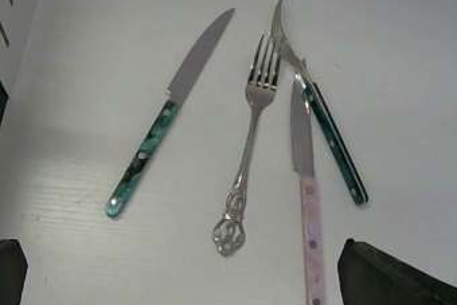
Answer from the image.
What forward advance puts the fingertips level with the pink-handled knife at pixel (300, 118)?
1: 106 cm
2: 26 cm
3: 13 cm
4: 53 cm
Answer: 2: 26 cm
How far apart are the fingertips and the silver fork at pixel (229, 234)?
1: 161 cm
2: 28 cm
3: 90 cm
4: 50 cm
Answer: 2: 28 cm
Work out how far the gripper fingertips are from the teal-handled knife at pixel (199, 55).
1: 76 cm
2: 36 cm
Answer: 2: 36 cm
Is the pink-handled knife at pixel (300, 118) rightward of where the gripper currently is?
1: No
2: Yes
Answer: 2: Yes
